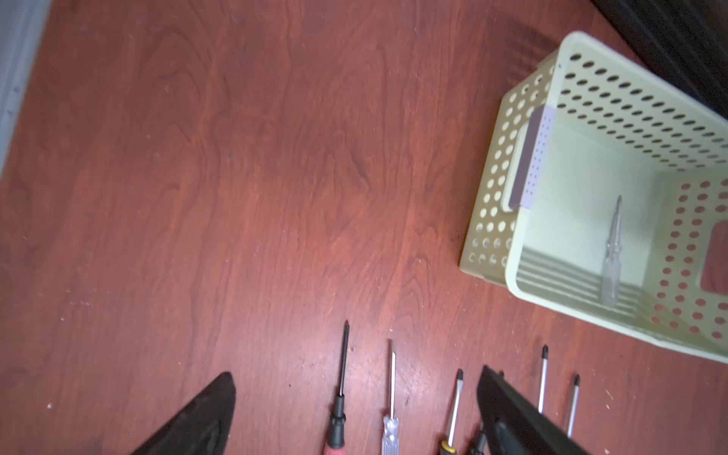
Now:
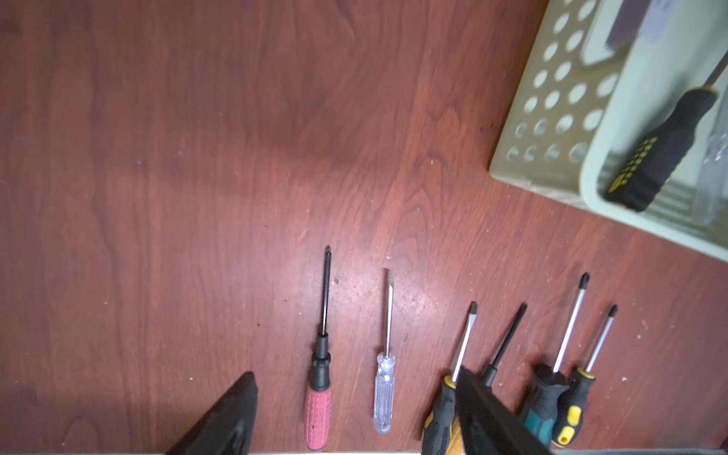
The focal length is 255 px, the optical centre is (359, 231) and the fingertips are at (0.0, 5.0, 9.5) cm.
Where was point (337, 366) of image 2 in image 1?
[350, 428]
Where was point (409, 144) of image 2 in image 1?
[404, 249]
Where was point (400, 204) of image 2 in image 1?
[399, 290]
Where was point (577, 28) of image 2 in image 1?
[498, 189]
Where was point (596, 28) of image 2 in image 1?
[506, 192]
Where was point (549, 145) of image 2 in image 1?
[491, 255]
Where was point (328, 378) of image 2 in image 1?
[342, 437]
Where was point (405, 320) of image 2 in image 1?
[406, 384]
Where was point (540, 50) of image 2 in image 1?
[481, 195]
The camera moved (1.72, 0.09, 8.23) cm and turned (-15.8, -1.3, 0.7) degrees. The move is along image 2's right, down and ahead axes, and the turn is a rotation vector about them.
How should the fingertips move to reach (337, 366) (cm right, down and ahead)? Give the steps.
In image 1: (350, 428)
Lens distortion: small, but non-square pixels can throw off triangulation
Depth ≈ 22.5 cm
Right of the camera ≈ -2.0 cm
Down from the camera ≈ 11.2 cm
Offset = (right, down, depth) − fingertips = (-2.0, 11.2, 22.5) − (0.0, 5.0, 9.5) = (-2.0, 6.2, 13.0) cm
Would the fingertips close on that exact spot? no
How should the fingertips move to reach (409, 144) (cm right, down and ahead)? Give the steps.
In image 1: (404, 249)
Lens distortion: small, but non-square pixels can throw off triangulation
Depth ≈ 18.2 cm
Right of the camera ≈ 3.6 cm
Down from the camera ≈ -5.8 cm
Offset = (right, down, depth) − fingertips = (3.6, -5.8, 18.2) − (0.0, 5.0, 9.5) = (3.6, -10.8, 8.7) cm
Would the fingertips close on that exact spot? no
